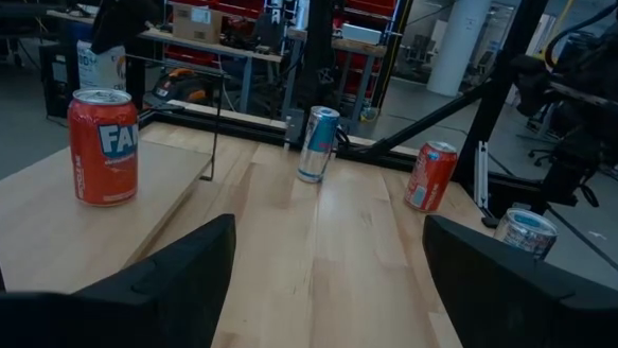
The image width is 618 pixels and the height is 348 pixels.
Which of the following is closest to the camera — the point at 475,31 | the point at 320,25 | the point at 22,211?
the point at 22,211

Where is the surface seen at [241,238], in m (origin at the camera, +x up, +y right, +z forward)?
(-0.086, -0.091, 0.462)

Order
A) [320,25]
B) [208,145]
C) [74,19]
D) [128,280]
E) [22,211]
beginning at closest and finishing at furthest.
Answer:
[128,280], [22,211], [320,25], [208,145], [74,19]

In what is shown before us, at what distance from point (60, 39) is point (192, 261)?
3993 mm

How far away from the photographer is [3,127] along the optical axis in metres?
2.567

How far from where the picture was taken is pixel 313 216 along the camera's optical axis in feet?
1.795

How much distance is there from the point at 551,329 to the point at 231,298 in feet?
1.130

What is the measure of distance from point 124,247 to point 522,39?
78.3 centimetres

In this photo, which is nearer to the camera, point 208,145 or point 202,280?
point 202,280

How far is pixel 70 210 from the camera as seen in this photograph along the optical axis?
371 mm

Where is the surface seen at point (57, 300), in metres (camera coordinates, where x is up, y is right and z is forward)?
(-0.013, -0.027, 0.036)

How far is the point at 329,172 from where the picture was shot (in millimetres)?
717

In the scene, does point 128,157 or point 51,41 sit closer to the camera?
point 128,157

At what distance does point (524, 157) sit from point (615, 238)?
46.55 inches

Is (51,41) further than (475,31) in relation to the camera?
No

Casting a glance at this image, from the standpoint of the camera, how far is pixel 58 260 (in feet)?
1.005

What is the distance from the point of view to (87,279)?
29.4 cm

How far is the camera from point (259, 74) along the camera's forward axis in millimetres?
3428

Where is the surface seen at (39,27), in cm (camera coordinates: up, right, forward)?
(145.6, -267.1, 334.9)

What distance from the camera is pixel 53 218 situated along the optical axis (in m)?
0.355

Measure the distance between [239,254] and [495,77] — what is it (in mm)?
639

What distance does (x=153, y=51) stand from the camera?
132.38 inches

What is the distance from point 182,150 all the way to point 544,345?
0.567 meters
